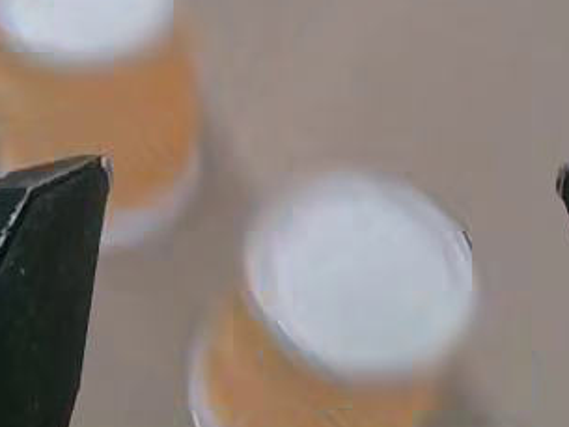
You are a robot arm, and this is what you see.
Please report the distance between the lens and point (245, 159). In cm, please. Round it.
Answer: ~27 cm
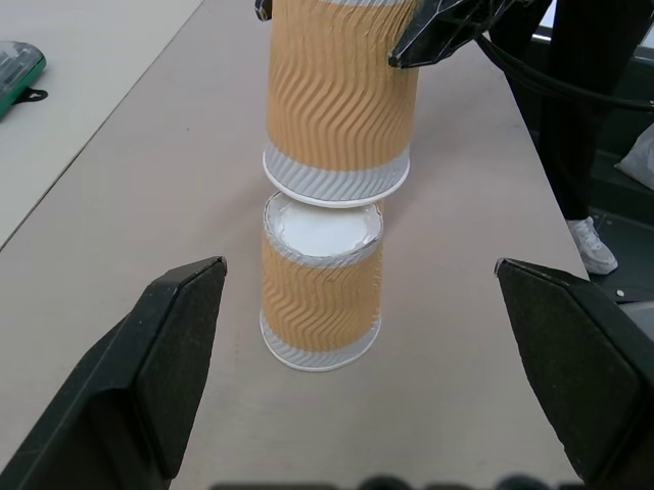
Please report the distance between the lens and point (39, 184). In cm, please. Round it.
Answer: ~30 cm
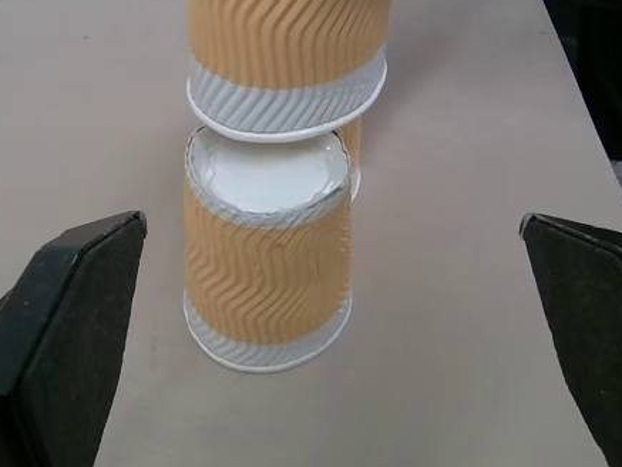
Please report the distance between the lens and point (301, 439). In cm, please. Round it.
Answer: ~20 cm
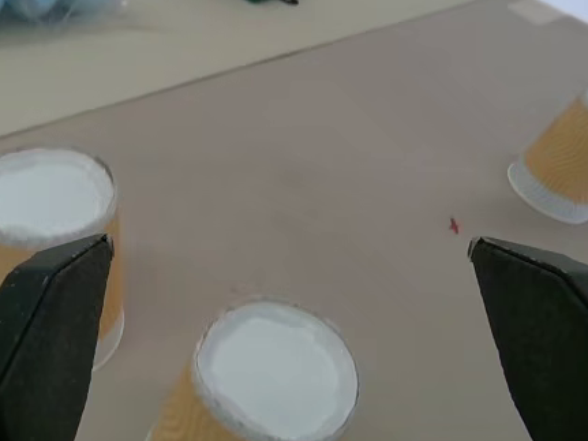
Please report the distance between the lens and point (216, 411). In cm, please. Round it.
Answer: ~15 cm
